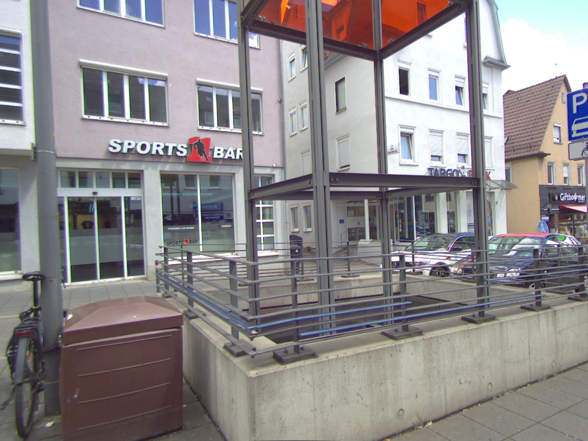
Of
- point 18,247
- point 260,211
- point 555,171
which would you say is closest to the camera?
point 18,247

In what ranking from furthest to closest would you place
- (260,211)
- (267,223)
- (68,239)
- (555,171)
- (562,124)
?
(555,171)
(260,211)
(267,223)
(68,239)
(562,124)

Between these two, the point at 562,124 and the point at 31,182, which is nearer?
the point at 31,182

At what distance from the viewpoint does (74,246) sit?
34.9 ft

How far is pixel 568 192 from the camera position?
2451 cm

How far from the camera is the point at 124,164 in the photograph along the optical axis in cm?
1088

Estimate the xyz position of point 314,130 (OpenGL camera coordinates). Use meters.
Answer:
(0.18, 0.78, -3.27)

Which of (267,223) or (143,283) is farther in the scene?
(267,223)

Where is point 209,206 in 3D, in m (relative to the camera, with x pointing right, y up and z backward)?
(-6.97, 1.09, -29.91)

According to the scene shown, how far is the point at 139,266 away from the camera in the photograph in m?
13.4

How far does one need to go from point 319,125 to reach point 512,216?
2515 cm

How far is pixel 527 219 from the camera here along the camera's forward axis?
2313cm

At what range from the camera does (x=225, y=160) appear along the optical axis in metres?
12.4

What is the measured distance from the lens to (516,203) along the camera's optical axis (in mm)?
23708

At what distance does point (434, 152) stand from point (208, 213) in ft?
61.6

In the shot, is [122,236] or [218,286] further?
[122,236]

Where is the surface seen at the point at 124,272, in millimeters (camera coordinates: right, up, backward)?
(-5225, -1526, -11151)

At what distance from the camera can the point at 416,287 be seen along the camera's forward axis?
6.32 meters

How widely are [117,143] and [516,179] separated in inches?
932

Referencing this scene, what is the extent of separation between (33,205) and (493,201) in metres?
21.9

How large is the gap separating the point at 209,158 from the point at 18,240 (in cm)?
571

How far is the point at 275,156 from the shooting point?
13427 mm

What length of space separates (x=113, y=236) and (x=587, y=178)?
1397 inches
